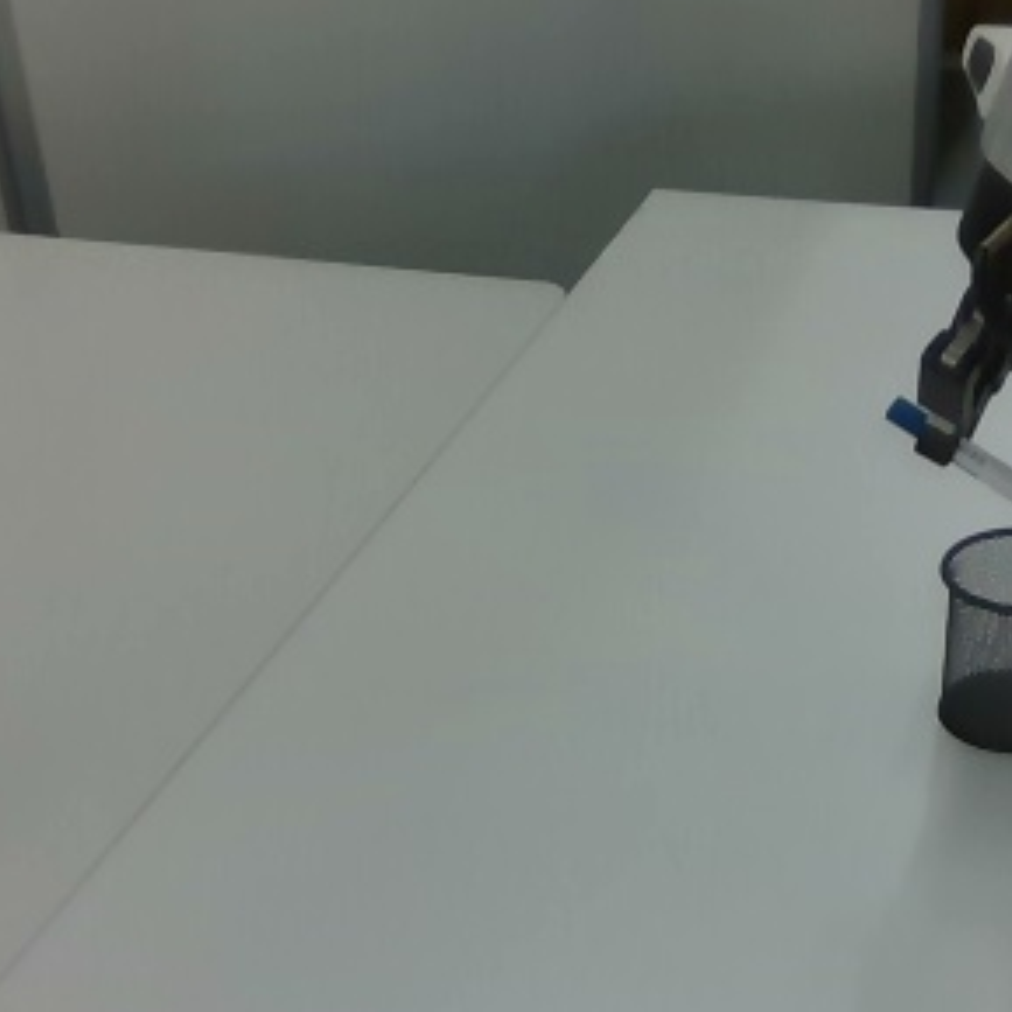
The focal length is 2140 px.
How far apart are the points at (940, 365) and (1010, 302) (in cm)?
4.7
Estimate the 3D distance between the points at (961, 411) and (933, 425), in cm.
4.3
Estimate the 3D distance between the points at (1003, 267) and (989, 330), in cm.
3.4
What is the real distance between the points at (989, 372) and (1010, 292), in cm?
6.0
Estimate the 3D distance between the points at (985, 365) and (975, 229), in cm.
8.5
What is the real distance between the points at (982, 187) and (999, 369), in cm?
10.0
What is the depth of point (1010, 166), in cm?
102.7
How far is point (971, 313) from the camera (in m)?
1.087
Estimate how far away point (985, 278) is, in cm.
107.3
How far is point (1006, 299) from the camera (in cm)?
107.3
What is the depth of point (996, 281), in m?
1.070
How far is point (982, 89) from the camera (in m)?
1.065
